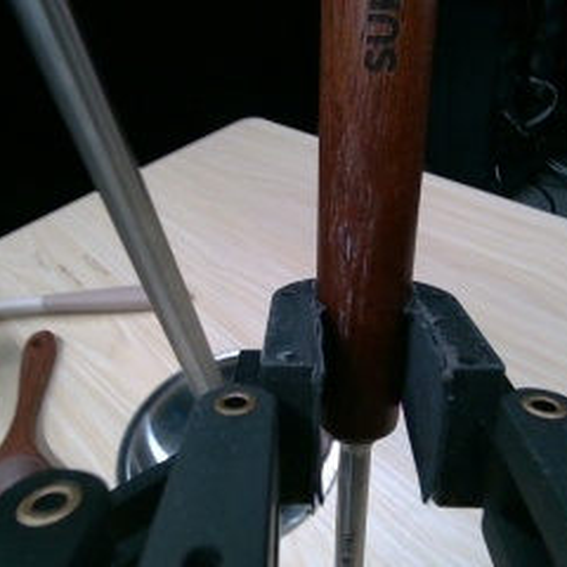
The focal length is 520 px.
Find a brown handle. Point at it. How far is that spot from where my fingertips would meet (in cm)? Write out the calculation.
Where the fingertips would meet: at (349, 313), depth ≈ 11.2 cm
Brown handle: at (376, 36), depth ≈ 7.4 cm
Ahead = object depth - fingertip depth = 7.4 - 11.2 = -3.8 cm
Right of the fingertips ≈ 0.1 cm
Down from the fingertips ≈ -4.2 cm
Distance = √(ahead² + right² + down²) = √((-3.8)² + 0.1² + (-4.2)²) = 5.7 cm
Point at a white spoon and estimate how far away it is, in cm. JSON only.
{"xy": [105, 301], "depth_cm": 43.8}
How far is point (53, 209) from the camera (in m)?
1.197
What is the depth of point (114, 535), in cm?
6.0
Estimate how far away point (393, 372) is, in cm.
9.4
